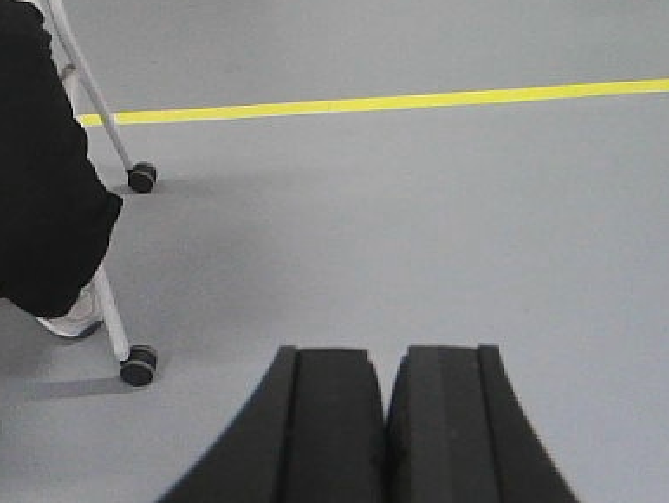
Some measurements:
how far behind the surface at 44,139, depth-wise, is the surface at 283,52, in meters? Digits only.
1.17
How far away does the surface at 208,172 sit from the point where this was shot, in meters? Digits only.
1.78
What's the depth to the surface at 144,0, in meters? Digits only.
2.50
Guess how far the surface at 177,378 is from the lens. Report lengths in meters. Digits only.
1.35
farther from camera: the surface at 262,340 or the surface at 219,184?
surface at 219,184
Please give distance of the surface at 208,172 from the surface at 219,184. Report lengths in meters. Digits only.
0.05
